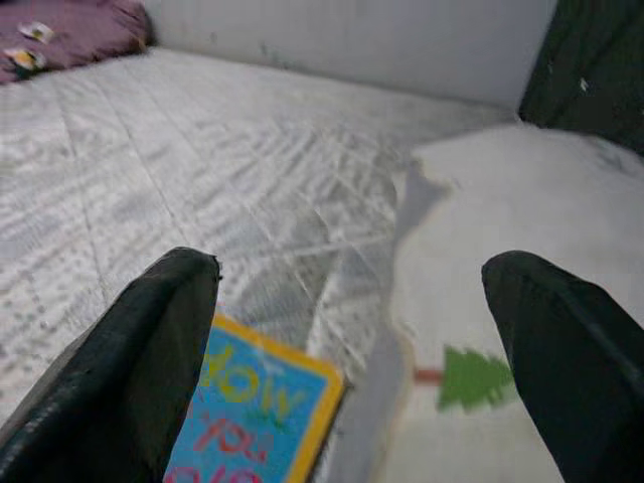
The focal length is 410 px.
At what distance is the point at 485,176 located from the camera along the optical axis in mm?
384

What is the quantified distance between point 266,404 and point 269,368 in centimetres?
3.5

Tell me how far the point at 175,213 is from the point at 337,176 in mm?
287

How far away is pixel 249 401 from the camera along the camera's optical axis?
328 mm

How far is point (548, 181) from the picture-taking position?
0.34 meters

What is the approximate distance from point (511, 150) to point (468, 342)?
262mm

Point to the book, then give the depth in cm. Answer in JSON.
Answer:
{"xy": [257, 424], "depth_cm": 31.3}

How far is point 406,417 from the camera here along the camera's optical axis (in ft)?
0.71

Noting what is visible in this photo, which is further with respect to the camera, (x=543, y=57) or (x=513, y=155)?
(x=543, y=57)

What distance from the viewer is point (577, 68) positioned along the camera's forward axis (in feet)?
2.82

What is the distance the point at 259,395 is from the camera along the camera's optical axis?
33.4 cm

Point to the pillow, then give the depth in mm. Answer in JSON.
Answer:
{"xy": [543, 211], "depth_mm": 305}

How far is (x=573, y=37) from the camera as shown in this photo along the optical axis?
92.6cm

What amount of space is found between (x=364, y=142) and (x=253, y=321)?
1.879 ft

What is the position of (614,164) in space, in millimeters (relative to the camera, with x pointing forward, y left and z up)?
(361, -259, 65)

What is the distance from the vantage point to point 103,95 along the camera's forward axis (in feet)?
3.13

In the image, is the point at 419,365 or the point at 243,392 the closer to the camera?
the point at 419,365

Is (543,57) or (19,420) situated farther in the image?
(543,57)

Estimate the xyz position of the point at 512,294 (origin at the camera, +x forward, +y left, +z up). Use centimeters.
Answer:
(9.1, -4.3, -1.3)
